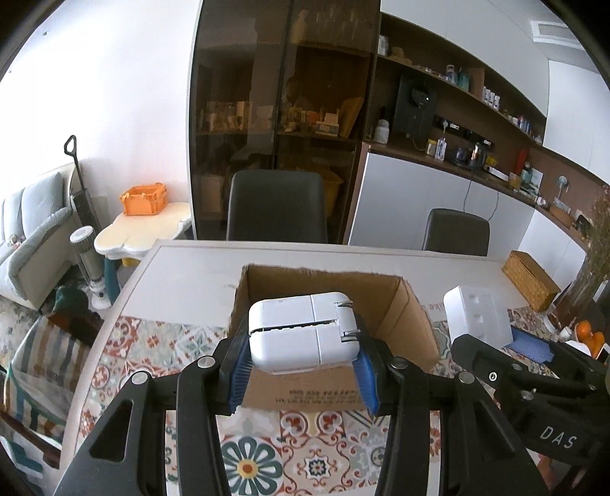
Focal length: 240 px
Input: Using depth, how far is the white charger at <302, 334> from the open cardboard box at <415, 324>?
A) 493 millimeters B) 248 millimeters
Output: B
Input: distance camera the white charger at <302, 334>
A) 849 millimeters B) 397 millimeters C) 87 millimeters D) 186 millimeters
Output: C
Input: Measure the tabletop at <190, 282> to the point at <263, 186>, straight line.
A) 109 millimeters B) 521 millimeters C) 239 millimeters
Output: B
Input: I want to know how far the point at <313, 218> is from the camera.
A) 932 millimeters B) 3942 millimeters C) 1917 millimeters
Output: A
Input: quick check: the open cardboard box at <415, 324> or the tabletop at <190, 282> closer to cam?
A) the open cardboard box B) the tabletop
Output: A
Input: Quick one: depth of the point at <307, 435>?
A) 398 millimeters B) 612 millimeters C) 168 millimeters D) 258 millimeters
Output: D
